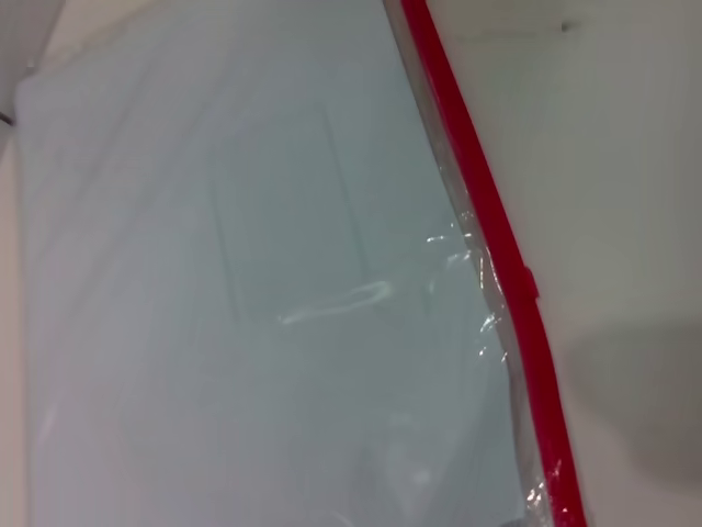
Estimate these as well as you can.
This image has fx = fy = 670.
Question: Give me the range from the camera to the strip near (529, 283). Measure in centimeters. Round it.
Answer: 25 centimeters.

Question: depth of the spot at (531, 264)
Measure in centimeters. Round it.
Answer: 25 centimeters.

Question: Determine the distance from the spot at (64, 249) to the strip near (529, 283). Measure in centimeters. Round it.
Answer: 24 centimeters.

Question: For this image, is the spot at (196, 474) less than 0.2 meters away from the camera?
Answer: No.

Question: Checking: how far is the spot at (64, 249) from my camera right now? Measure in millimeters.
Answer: 354 millimeters.

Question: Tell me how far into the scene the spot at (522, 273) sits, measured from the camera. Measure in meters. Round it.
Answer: 0.25 meters.

